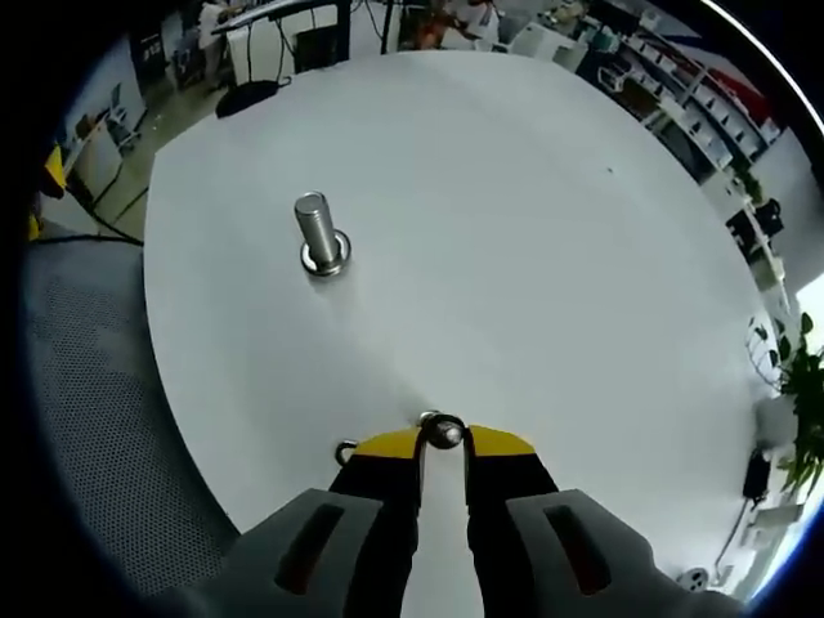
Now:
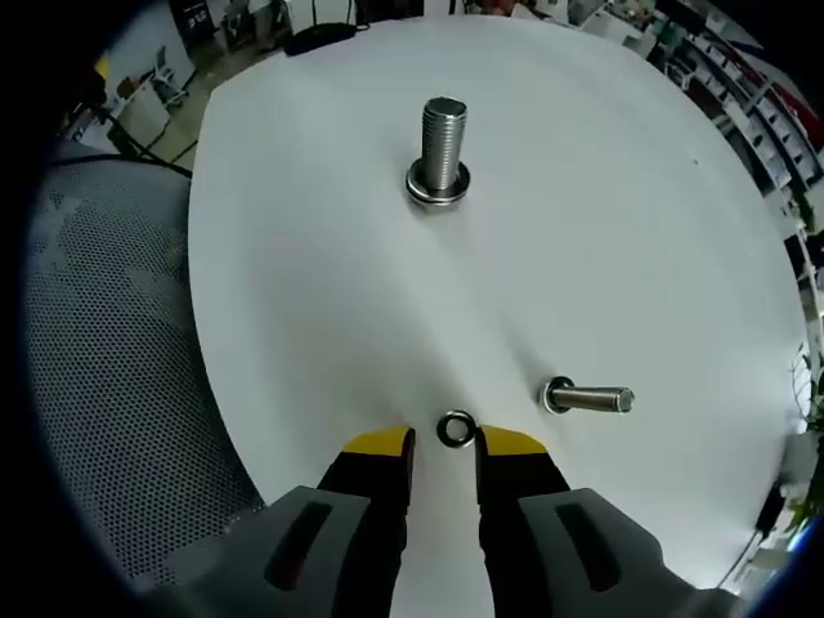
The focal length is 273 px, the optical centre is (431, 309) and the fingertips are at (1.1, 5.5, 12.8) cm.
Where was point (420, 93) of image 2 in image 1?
[326, 156]
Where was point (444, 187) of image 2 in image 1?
[330, 259]
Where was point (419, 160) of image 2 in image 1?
[305, 242]
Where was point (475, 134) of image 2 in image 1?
[375, 187]
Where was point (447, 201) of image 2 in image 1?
[335, 270]
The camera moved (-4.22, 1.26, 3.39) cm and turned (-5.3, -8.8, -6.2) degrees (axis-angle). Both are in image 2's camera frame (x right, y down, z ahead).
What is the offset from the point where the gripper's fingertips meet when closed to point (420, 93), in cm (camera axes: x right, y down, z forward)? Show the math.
Same point in image 1: (326, 156)
Lens distortion: too large to triangulate
Depth ≈ 19.0 cm
Right of the camera ≈ -1.1 cm
Down from the camera ≈ -19.6 cm
From the fingertips = (right, down, depth) - fingertips = (-1.1, -19.6, 19.0) - (1.1, 5.5, 12.8) = (-2.2, -25.1, 6.2) cm
Is that point where the fingertips would close? no
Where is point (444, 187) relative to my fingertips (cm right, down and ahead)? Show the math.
Same point in image 1: (330, 259)
Lens distortion: too large to triangulate
Depth ≈ 13.8 cm
Right of the camera ≈ 0.7 cm
Down from the camera ≈ -6.6 cm
From the fingertips = (right, down, depth) - fingertips = (0.7, -6.6, 13.8) - (1.1, 5.5, 12.8) = (-0.4, -12.1, 1.0) cm
Is that point where the fingertips would close? no
